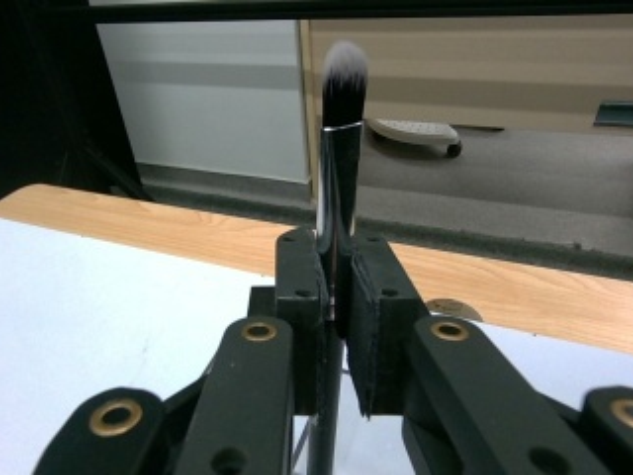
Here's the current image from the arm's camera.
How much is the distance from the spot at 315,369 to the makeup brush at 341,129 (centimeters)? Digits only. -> 4.6
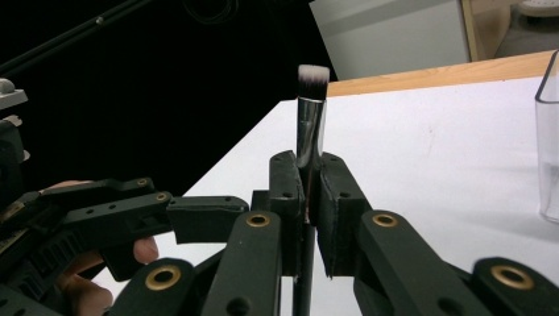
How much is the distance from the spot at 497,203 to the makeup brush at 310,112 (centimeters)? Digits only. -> 22.3
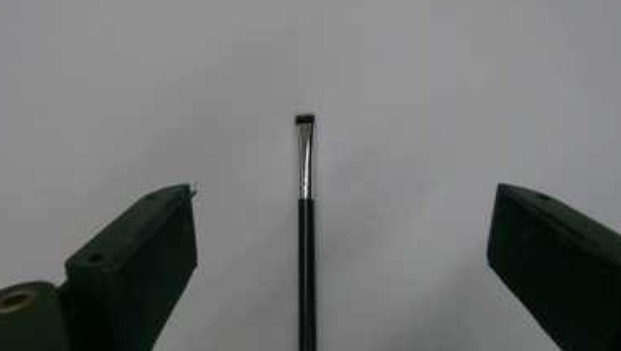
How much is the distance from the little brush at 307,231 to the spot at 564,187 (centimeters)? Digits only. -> 12.0
